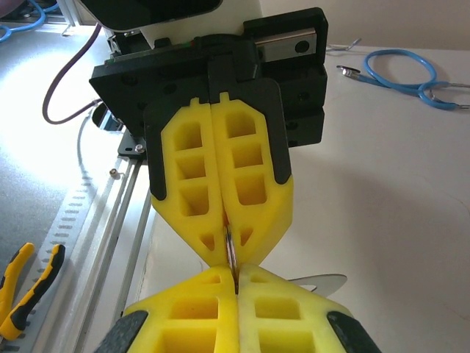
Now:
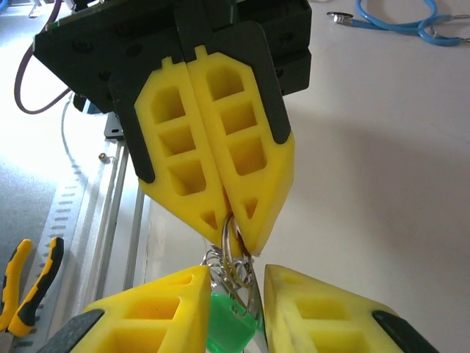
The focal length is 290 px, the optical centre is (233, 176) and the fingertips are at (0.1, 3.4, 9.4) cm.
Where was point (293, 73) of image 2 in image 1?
[306, 128]
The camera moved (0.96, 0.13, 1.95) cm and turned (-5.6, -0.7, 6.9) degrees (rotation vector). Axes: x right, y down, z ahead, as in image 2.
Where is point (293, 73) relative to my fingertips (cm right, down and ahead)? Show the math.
Same point in image 1: (306, 128)
Lens distortion: small
With the camera's turn undone = (306, 128) rotated by (5.6, 0.7, -6.9) degrees = (303, 89)
Shift in y = 89 - 73 = 16 px
Pixels from centre = 89 - 176 = -87 px
Depth = (focal length × move down - pixels from centre × move ahead) / shift = (290 × 0.13 - (-87) × 1.95) / 16 = (37.7 - (-169.65)) / 16 = 207.35 / 16 = 13.0 cm
Right of the camera = (x - centre x) × depth / focal length = (293 - 233) × 13.0 / 290 = 2.7 cm
Down from the camera = (y - centre y) × depth / focal length = (73 - 176) × 13.0 / 290 = -4.6 cm
Offset = (right, down, depth) - fingertips = (2.7, -4.6, 13.0) - (0.1, 3.4, 9.4) = (2.6, -8.0, 3.6) cm
Between the fingers? no
